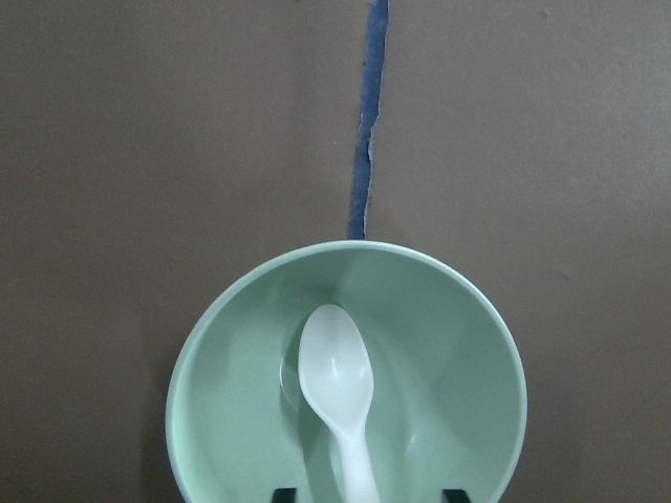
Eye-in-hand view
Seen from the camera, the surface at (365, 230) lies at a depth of 23 cm.
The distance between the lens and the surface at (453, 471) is 21 cm.
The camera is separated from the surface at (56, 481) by 23 cm.
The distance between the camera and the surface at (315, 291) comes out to 21 cm.
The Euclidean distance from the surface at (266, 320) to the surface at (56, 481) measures 13 cm.
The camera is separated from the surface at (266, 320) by 21 cm.
